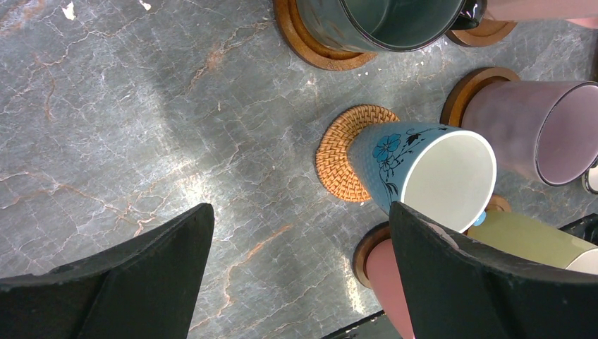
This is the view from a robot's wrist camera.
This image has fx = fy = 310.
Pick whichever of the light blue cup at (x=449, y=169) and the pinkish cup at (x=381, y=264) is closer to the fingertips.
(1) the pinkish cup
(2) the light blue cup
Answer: 2
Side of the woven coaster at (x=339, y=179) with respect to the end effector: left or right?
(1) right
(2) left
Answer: 1
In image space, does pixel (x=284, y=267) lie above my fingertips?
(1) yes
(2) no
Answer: 2
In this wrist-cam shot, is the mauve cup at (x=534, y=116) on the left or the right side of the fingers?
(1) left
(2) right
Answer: 2
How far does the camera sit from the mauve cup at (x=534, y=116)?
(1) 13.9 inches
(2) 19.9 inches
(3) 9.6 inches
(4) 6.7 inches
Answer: 3
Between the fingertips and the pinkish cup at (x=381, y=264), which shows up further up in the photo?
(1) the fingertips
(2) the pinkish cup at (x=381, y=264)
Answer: 1
